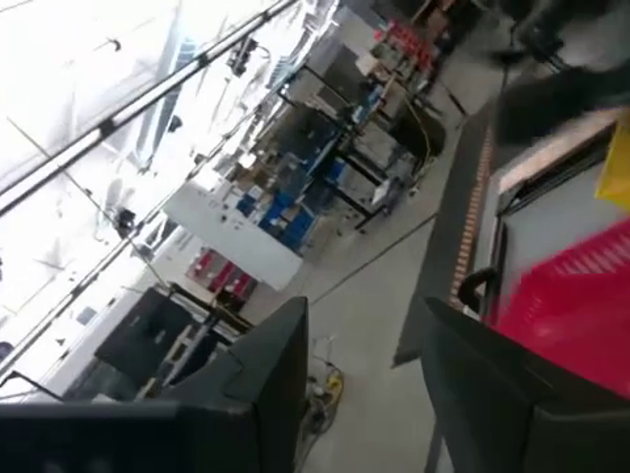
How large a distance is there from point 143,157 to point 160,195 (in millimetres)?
443

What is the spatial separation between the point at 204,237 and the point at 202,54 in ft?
6.340

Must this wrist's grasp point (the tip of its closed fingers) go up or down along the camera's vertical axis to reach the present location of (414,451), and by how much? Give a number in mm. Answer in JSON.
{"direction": "down", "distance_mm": 974}

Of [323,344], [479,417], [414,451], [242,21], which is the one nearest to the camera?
[479,417]

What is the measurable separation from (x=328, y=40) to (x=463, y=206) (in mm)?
2723

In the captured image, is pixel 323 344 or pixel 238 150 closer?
pixel 323 344

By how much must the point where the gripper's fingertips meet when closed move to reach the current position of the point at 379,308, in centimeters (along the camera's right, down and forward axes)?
(48.3, 52.4, 311.2)

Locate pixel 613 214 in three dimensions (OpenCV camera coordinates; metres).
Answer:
(0.380, -0.028, 0.527)

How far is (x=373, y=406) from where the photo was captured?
249.0cm

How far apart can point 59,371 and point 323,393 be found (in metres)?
2.574

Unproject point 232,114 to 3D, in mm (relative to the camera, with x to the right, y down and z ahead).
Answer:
(-918, -1363, 4804)

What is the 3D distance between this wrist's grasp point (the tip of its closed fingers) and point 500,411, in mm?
48

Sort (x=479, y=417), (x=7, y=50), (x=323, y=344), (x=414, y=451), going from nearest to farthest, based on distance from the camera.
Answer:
(x=479, y=417), (x=414, y=451), (x=7, y=50), (x=323, y=344)

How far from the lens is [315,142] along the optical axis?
4.303 meters

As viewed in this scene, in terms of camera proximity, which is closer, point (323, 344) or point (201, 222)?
point (323, 344)

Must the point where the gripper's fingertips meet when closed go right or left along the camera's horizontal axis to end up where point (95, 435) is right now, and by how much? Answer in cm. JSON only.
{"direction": "left", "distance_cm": 3.1}

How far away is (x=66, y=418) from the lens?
3.5 centimetres

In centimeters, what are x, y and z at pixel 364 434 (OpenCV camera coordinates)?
(28.0, 112.2, 238.9)

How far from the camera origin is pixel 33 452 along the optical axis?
36 mm

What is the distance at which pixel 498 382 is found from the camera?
0.214 feet

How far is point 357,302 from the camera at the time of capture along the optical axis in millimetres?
3658

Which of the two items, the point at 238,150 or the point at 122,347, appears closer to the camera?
the point at 122,347

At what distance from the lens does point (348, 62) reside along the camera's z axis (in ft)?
15.530

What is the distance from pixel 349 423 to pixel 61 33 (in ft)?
11.107

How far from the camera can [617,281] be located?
41.4 cm

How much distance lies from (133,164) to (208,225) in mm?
1022

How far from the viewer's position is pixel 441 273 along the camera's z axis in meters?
2.693
